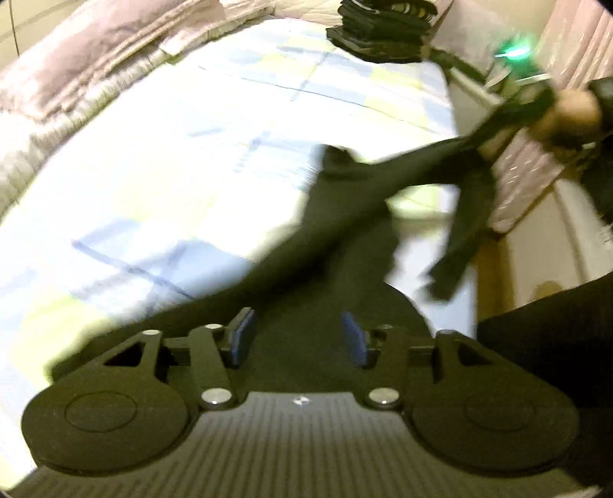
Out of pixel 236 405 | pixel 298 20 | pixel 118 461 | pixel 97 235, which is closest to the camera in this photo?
pixel 118 461

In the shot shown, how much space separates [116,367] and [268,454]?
5.1cm

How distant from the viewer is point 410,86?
2.378 ft

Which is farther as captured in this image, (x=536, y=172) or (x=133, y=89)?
(x=536, y=172)

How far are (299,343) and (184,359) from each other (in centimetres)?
20.2

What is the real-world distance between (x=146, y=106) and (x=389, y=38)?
2.675 feet

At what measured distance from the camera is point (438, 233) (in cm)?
40.6

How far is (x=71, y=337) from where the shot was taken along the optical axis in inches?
9.73

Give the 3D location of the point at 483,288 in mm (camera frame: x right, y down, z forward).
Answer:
(815, 169, 1104)

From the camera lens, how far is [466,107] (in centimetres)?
108.0

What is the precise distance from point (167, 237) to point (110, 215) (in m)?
0.110

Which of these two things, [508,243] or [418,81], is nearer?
[418,81]

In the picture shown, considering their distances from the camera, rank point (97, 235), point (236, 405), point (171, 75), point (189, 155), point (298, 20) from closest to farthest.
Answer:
point (236, 405) → point (97, 235) → point (189, 155) → point (171, 75) → point (298, 20)

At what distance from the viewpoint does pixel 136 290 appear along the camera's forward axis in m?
0.296

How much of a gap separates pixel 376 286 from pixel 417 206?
0.602ft

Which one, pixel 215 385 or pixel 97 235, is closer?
pixel 215 385

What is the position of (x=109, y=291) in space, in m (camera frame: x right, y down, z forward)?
(-0.238, 0.049, 0.288)

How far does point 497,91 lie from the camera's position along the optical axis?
35.24 inches

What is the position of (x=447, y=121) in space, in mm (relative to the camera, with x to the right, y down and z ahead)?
(381, -345, 634)

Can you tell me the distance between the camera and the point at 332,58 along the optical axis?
754 millimetres

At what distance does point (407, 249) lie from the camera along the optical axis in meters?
0.381

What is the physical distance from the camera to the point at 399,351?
8.3 cm

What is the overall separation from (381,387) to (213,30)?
3.510 ft
